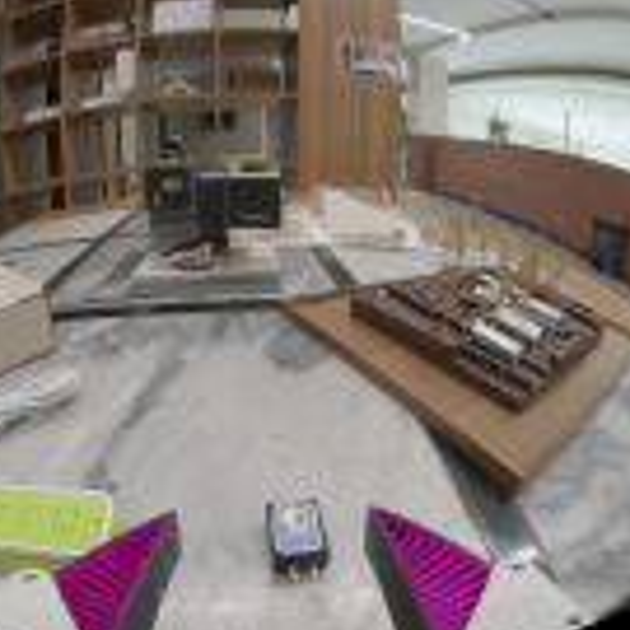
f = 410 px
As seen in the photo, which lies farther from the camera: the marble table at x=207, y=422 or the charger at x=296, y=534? It would be the marble table.
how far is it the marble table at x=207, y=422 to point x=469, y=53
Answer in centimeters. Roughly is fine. Straight line: 817 cm.
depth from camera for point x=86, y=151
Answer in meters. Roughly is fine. That's 2.74 m.
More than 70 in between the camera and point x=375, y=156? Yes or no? yes
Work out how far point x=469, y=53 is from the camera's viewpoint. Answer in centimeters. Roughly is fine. Depth: 600 cm.
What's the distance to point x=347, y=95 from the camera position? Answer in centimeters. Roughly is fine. 254 cm from the camera.
